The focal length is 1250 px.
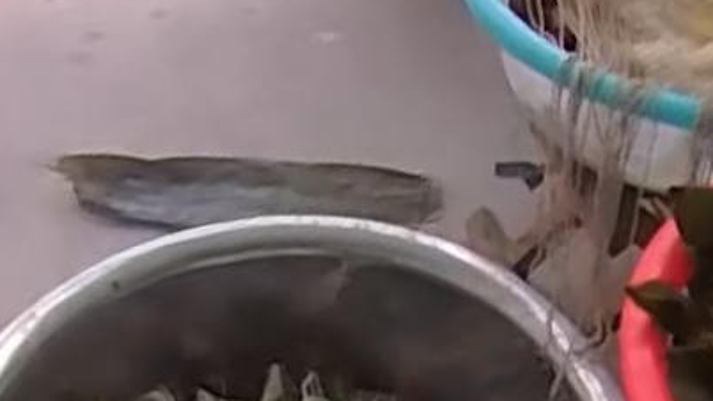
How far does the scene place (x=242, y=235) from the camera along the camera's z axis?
0.99m

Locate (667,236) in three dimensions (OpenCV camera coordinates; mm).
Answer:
(168, 20, 662)

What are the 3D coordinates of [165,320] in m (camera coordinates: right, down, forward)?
(-0.151, 0.096, 1.000)

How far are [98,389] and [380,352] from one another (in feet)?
0.75

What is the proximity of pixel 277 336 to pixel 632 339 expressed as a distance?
46.4 centimetres

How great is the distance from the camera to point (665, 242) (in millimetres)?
659

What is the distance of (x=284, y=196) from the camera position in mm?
1174

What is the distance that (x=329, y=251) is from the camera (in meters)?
0.99

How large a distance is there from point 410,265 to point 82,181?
1.394ft

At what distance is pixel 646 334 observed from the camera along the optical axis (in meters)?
0.61

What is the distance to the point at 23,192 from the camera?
1.26m

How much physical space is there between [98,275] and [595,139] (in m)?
0.41

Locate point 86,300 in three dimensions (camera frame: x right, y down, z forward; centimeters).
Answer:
(-21.0, 7.8, 98.2)

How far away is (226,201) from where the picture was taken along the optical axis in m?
1.24

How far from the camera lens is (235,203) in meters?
1.24

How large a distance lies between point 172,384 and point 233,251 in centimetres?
12.7

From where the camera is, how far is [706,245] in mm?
652
